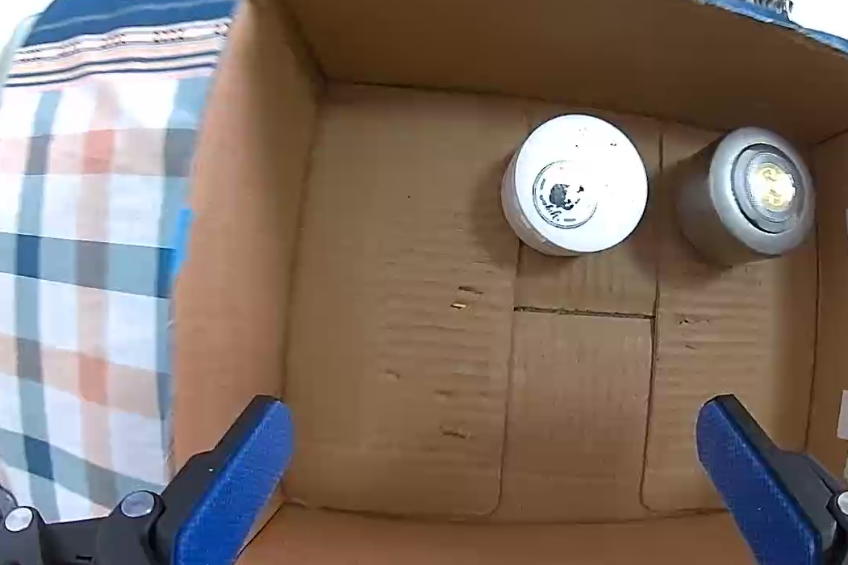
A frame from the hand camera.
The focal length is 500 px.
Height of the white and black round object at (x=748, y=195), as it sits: 0.054 m
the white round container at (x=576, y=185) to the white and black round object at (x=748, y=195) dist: 0.085 m
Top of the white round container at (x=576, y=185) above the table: 0.038 m
